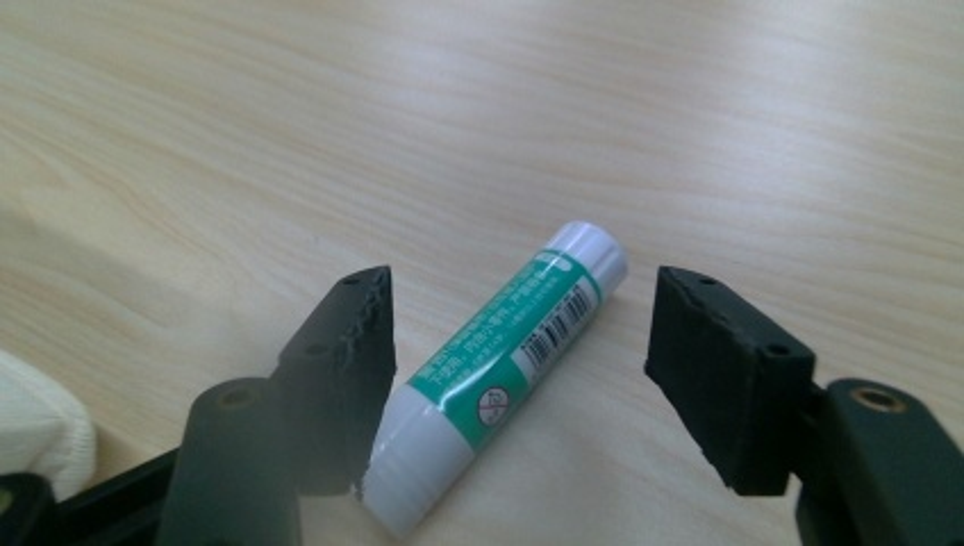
Q: How long is the glue stick at 451,408 in actual size?
[a] 164 mm
[b] 283 mm
[c] 95 mm
A: [c] 95 mm
Q: gripper aperture needed for the glue stick at 451,408? A rough figure will do.
A: 24 mm
Q: The glue stick at 451,408 is how far from the camera?
[a] 229 mm
[b] 117 mm
A: [b] 117 mm
